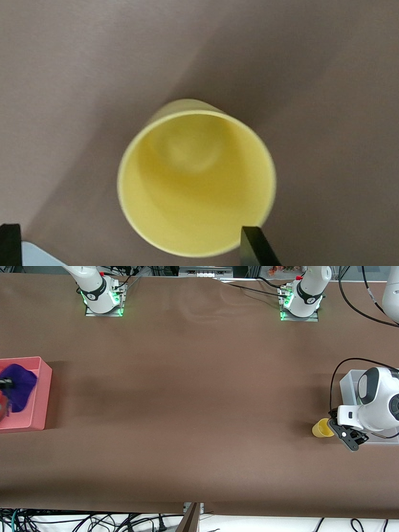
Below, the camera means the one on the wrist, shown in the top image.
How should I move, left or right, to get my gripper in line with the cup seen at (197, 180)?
right
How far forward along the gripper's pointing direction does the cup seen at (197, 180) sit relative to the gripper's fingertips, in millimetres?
~94 millimetres
